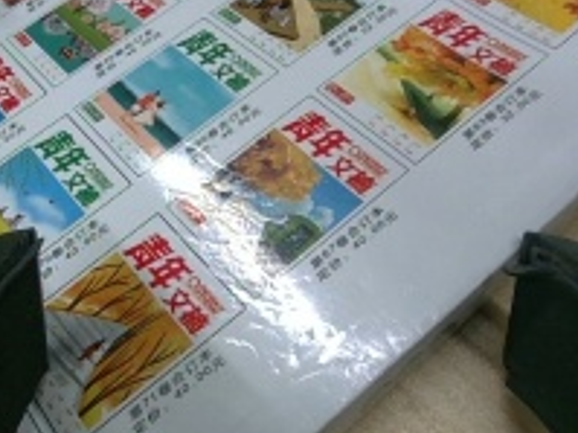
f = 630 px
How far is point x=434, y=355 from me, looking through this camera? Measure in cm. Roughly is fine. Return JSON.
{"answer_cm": 11}
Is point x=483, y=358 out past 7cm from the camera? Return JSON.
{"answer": true}
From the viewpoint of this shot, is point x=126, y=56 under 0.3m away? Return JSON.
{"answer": true}
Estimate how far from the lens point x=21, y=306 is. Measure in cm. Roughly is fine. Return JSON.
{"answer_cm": 8}
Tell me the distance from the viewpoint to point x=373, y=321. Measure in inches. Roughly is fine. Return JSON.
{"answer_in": 4}
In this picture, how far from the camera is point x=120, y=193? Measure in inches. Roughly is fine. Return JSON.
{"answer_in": 4}
